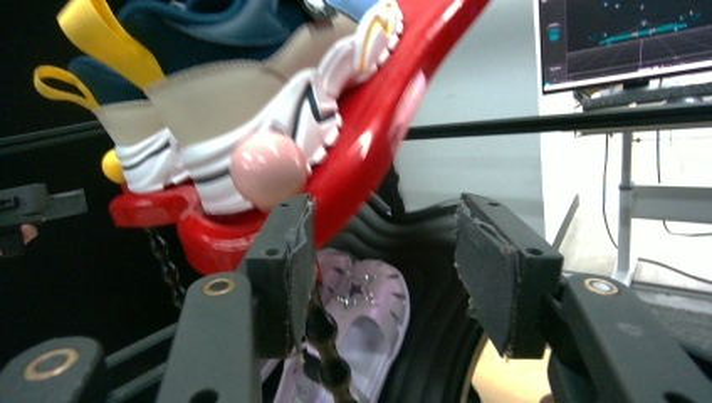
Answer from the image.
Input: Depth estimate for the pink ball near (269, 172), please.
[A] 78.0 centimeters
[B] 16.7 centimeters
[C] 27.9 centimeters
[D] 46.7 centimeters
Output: [B] 16.7 centimeters
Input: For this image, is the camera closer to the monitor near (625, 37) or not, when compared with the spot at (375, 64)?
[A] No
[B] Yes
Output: [A] No
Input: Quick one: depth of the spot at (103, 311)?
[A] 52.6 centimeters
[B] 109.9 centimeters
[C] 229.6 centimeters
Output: [B] 109.9 centimeters
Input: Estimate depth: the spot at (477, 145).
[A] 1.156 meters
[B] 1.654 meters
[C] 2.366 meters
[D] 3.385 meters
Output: [B] 1.654 meters
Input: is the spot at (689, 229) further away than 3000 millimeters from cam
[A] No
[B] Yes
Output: [A] No
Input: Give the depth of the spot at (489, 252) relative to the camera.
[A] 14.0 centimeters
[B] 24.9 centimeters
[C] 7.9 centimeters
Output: [C] 7.9 centimeters
